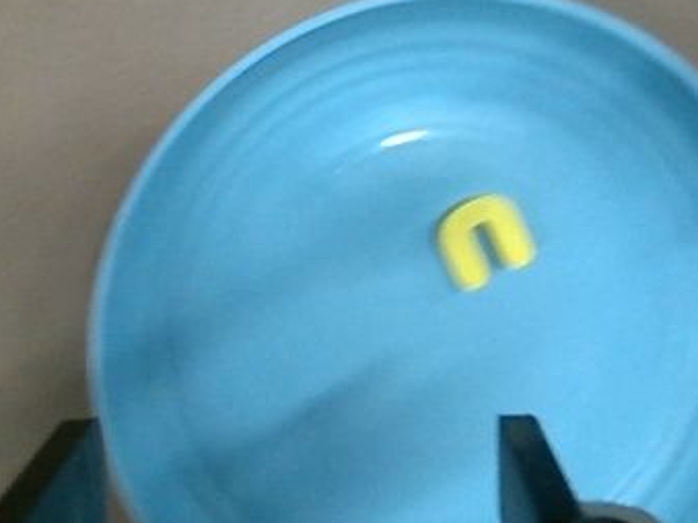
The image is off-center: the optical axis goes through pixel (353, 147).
Vector, fingertips to the small yellow arch-shaped letter, camera axes x right, y down, z forward, millimetres. (50, -41, 61)
